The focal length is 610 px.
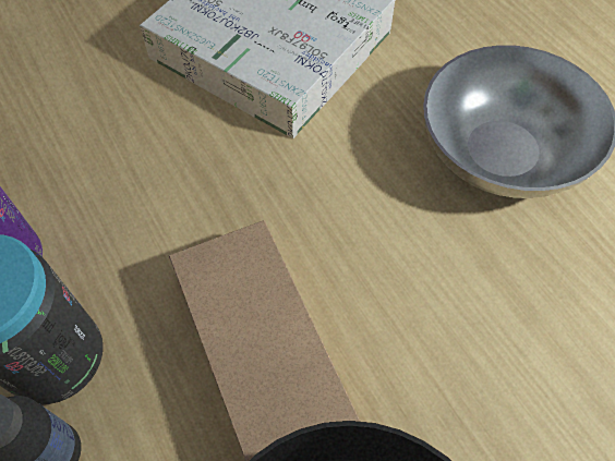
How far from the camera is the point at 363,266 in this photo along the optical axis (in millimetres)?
514

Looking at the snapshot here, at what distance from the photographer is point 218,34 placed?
1.944ft

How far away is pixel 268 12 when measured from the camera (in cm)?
60.8

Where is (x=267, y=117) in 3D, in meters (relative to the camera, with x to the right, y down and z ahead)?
(-0.038, -0.107, 0.581)

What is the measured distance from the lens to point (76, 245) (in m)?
0.52

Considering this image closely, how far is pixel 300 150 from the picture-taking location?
576mm

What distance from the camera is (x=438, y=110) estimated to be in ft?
1.87

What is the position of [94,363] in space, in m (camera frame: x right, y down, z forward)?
(-0.161, 0.100, 0.452)

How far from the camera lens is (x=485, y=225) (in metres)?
0.54

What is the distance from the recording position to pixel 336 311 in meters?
0.49

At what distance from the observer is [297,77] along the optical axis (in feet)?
1.85

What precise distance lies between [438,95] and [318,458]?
33.7 centimetres

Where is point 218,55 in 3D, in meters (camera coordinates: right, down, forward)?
(-0.084, -0.165, 0.578)

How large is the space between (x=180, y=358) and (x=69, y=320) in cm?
10.0

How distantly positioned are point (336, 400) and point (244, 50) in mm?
338
